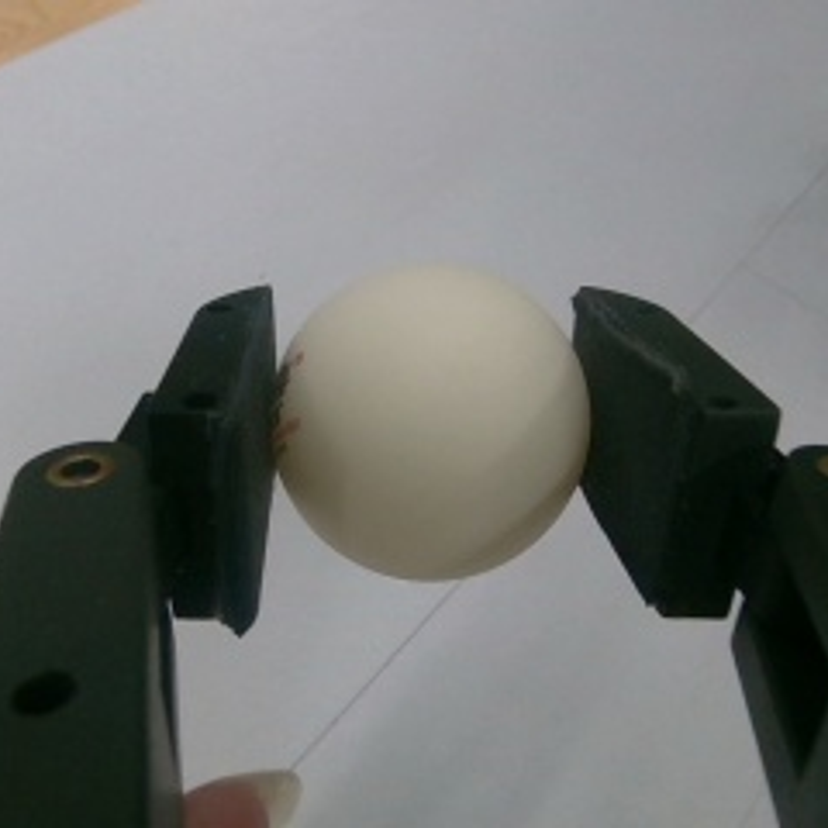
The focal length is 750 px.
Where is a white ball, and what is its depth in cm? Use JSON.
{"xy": [395, 470], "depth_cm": 9.4}
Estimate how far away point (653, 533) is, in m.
0.09
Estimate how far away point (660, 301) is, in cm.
28.3
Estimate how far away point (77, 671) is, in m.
0.05
